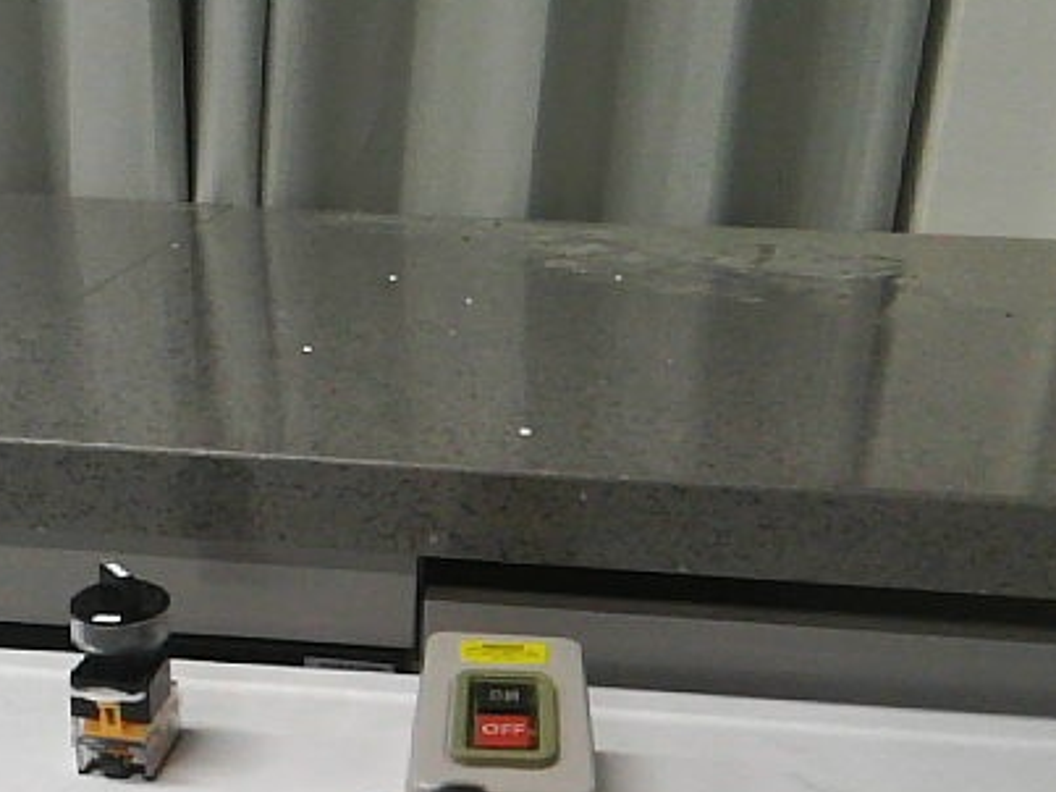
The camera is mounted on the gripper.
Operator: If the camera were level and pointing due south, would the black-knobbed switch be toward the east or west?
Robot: East.
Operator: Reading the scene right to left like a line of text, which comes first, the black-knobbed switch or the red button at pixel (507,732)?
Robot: The red button.
